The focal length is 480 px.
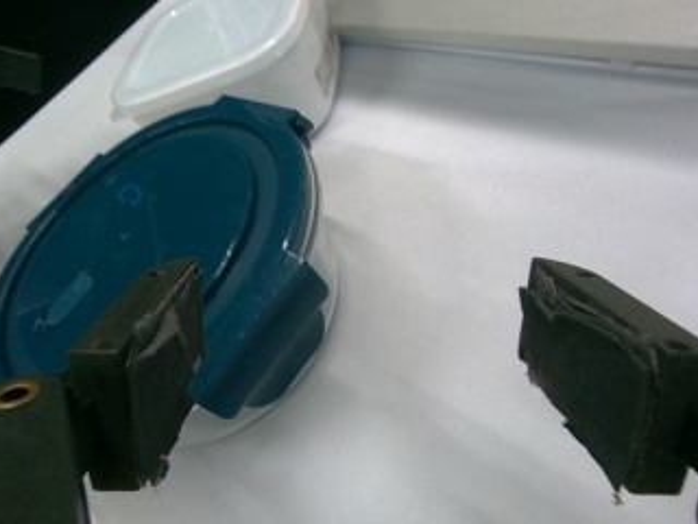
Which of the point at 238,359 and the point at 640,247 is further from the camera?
the point at 640,247

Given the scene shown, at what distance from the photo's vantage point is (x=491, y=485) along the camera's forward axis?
0.152 m

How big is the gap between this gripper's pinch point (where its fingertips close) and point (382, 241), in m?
0.110

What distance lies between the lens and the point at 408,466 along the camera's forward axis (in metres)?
0.163

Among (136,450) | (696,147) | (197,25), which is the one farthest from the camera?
(197,25)

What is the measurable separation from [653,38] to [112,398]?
0.242 metres

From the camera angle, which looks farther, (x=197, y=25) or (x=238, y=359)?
(x=197, y=25)

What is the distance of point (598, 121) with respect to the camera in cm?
21.3

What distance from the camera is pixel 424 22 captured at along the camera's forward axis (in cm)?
27.7

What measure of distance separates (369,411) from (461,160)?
125 mm

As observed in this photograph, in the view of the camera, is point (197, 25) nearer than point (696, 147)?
No

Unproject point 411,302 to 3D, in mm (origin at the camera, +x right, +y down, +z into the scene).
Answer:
(25, 17, 198)

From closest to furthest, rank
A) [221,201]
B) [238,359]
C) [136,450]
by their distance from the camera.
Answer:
[136,450] → [238,359] → [221,201]

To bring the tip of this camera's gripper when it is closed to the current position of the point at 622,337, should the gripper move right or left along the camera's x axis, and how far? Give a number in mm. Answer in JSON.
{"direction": "right", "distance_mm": 39}

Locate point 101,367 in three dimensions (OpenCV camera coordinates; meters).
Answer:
(-0.035, 0.015, 0.065)

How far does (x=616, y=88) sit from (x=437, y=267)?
0.383ft

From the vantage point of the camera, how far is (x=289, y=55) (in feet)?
0.783

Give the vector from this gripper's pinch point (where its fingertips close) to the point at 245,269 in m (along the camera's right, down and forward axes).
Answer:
(-0.034, -0.004, 0.029)

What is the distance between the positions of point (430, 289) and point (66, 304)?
0.456 ft

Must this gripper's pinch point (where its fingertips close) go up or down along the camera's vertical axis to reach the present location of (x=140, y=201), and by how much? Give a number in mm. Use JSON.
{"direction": "up", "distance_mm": 30}

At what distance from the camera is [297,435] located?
0.602 feet

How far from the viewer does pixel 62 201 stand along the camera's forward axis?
0.207m

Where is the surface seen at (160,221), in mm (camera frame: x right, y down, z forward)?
(-70, -15, 171)

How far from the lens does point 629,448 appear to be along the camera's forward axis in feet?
0.241

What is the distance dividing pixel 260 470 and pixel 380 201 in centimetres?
13.1

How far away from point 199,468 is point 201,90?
0.180 meters

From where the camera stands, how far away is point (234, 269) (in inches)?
5.70
